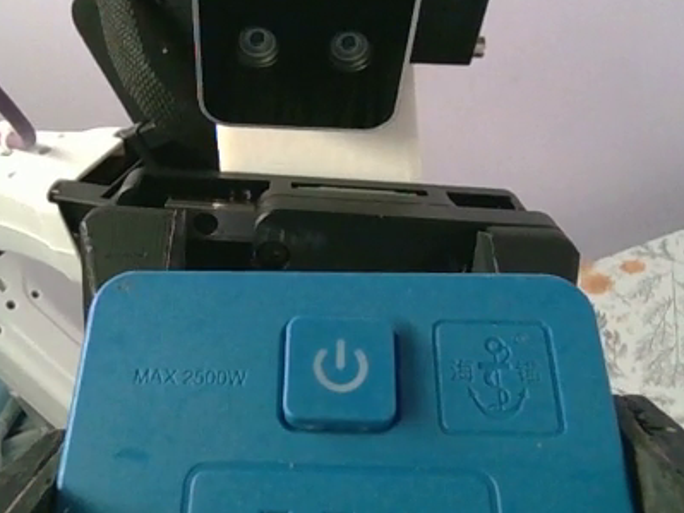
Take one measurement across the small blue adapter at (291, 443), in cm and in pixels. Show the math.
Real size ≈ 5.9 cm
Opposite edges: (66, 443), (619, 443)
Size in pixels = 619 − 66 = 553 px
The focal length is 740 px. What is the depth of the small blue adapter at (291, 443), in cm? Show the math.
Depth = focal length × real size / size in pixels = 740 × 5.9 / 553 = 7.9 cm
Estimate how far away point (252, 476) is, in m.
0.076
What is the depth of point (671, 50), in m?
0.701
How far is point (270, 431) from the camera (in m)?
0.078
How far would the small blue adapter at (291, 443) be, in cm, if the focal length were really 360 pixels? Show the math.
Depth = focal length × real size / size in pixels = 360 × 5.9 / 553 = 3.8 cm
